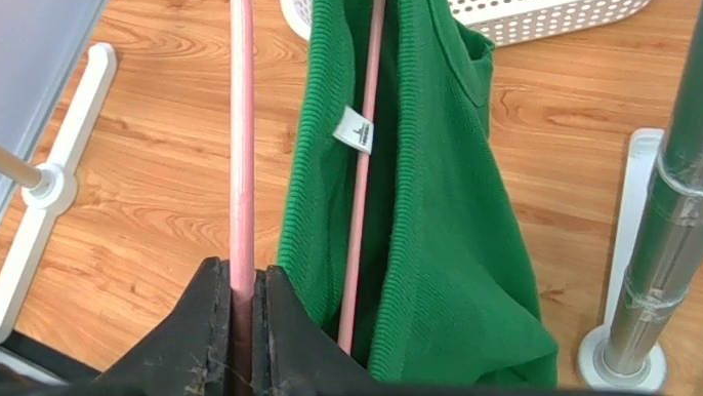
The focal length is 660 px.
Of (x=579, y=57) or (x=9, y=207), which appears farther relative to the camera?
(x=9, y=207)

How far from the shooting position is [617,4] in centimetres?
58.7

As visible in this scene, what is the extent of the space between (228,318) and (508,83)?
1.861ft

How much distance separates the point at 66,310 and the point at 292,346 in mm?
654

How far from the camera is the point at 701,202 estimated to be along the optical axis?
0.610ft

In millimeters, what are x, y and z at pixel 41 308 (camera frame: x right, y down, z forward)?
(-338, 120, 677)

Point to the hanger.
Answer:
[238, 117]

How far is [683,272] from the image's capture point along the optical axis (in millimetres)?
252

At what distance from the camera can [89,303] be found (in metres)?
0.664

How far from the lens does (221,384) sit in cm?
8.1

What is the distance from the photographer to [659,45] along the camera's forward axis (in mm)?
615

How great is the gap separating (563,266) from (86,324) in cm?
46.0

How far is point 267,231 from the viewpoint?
0.642 meters

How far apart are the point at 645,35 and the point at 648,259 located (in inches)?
17.19

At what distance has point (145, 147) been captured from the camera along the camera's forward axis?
28.29 inches

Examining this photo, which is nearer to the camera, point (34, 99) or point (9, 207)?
point (9, 207)

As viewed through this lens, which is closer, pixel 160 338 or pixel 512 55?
pixel 160 338

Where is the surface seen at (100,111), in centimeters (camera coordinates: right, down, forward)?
(-29.9, -10.4, 75.4)
